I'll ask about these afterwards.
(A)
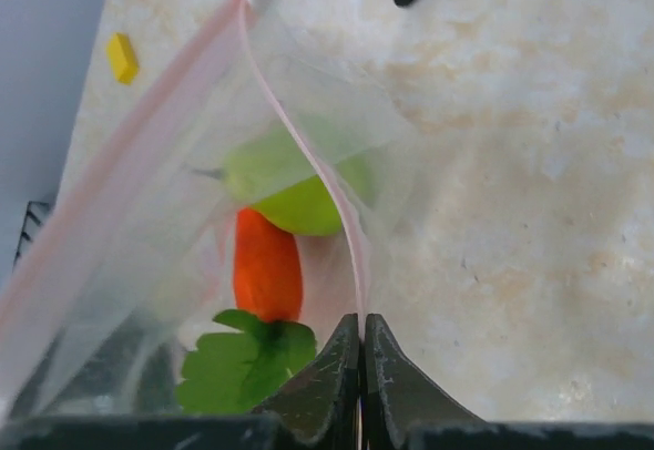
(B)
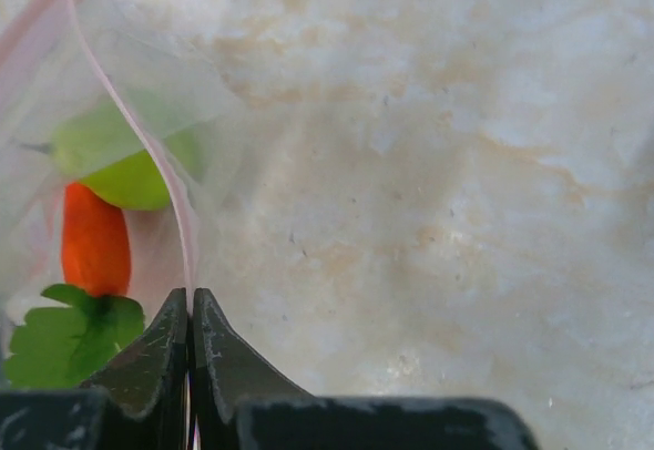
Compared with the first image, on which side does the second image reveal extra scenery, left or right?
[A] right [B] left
A
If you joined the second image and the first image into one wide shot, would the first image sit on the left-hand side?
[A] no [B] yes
B
